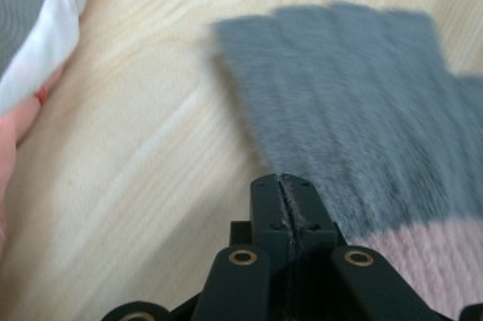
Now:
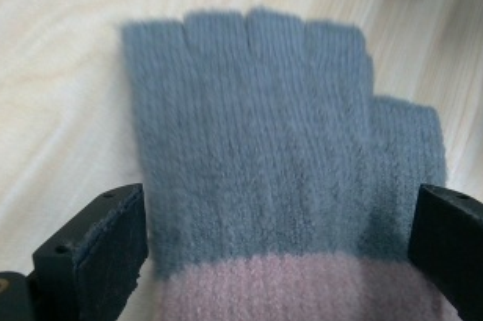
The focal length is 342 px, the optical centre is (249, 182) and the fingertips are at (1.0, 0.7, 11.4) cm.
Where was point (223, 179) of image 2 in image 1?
[354, 162]
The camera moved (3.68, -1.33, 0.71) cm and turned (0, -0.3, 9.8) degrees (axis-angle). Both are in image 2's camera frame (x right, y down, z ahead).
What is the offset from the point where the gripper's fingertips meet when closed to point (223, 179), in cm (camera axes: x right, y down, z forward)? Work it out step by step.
Same point in image 1: (354, 162)
Lens distortion: small
With the camera's turn undone = (354, 162) rotated by (0, 0.3, -9.8) degrees = (351, 144)
Parallax in x = 351 - 223 = 128 px
Pixels from centre = 351 - 249 = 102 px
Depth = (focal length * move right - pixels from centre * move ahead) / parallax = (342 * 3.68 - 102 * 0.71) / 128 = (1258.56 - 72.42) / 128 = 1186.14 / 128 = 9.3 cm
Right of the camera = (x - centre x) * depth / focal length = (223 - 249) * 9.3 / 342 = -0.7 cm
Down from the camera = (y - centre y) * depth / focal length = (179 - 182) * 9.3 / 342 = -0.1 cm
From the fingertips = (right, down, depth) - fingertips = (-0.7, -0.1, 9.3) - (1.0, 0.7, 11.4) = (-1.7, -0.8, -2.1) cm
Would closing now pinch that exact spot? maybe
